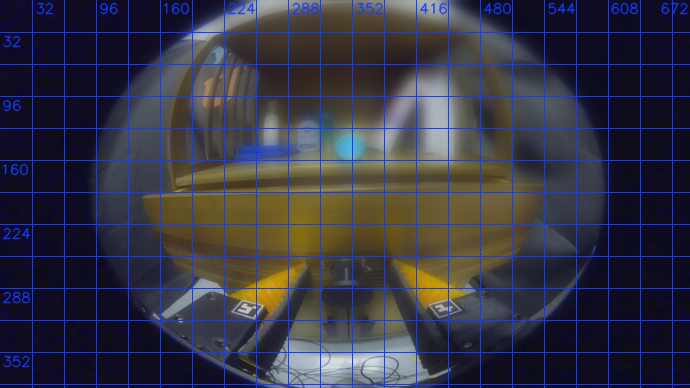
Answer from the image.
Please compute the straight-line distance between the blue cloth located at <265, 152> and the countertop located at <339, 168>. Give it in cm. ~27.2 cm
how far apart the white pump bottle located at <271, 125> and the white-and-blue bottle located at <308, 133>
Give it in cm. ~11.6 cm
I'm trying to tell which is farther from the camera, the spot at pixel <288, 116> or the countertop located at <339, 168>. the spot at pixel <288, 116>
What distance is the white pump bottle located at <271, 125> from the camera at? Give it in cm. ~41.8 cm
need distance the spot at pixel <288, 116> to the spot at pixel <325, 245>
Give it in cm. ~48.7 cm
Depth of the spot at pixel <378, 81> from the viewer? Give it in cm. ~44.0 cm
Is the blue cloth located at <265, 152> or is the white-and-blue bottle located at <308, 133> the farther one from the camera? the white-and-blue bottle
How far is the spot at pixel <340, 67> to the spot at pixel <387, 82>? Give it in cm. ~16.8 cm
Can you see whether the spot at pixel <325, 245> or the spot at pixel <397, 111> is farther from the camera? the spot at pixel <397, 111>
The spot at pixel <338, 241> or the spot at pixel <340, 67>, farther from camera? the spot at pixel <340, 67>
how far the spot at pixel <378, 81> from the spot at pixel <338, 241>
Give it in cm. ~57.2 cm
